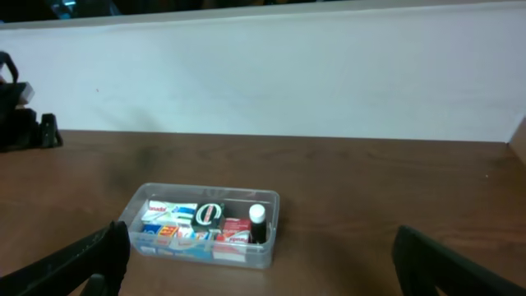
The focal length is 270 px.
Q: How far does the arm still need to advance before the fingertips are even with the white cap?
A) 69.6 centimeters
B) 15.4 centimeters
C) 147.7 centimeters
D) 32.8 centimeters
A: D) 32.8 centimeters
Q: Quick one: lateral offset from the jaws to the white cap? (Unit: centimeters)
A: Left: 0.9 centimeters
